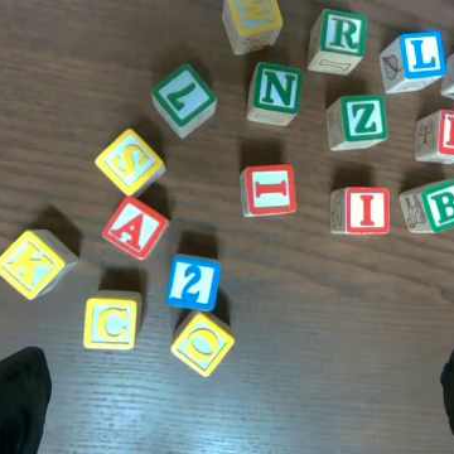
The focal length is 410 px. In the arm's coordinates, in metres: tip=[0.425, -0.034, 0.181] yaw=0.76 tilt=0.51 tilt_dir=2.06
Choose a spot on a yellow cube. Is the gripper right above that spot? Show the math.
Yellow cube: at (129, 162)
Spot straight below the gripper: (202, 290)
Error right in the picture ≈ -0.045 m
Error up in the picture ≈ 0.077 m
Picture right, in the arm's axes = (cos(yaw), sin(yaw)) = (cos(0.76), sin(0.76)) = (0.725, 0.689)
Picture up, in the arm's axes = (-sin(yaw), cos(yaw)) = (-0.689, 0.725)
Move = error right · picture right + error up · picture up = -0.045 · (0.725, 0.689) + 0.077 · (-0.689, 0.725) = (-0.086, 0.025) m
New position = tip + move = (0.425, -0.034) + (-0.086, 0.025) = (0.339, -0.009) m
Distance to move = √((-0.086)² + 0.025²) = 0.090 m
Lined up (within 0.02 m)? 0.090 ≥ 0.02, so no
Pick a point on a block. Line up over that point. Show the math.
Block: at (35, 260)
Spot straight below the gripper: (202, 290)
Error right in the picture ≈ -0.097 m
Error up in the picture ≈ 0.018 m
Picture right, in the arm's axes = (cos(yaw), sin(yaw)) = (cos(0.76), sin(0.76)) = (0.725, 0.689)
Picture up, in the arm's axes = (-sin(yaw), cos(yaw)) = (-0.689, 0.725)
Move = error right · picture right + error up · picture up = -0.097 · (0.725, 0.689) + 0.018 · (-0.689, 0.725) = (-0.083, -0.054) m
New position = tip + move = (0.425, -0.034) + (-0.083, -0.054) = (0.342, -0.088) m
Distance to move = √((-0.083)² + (-0.054)²) = 0.099 m
Lined up already (within 0.02 m)? 0.099 ≥ 0.02, so no
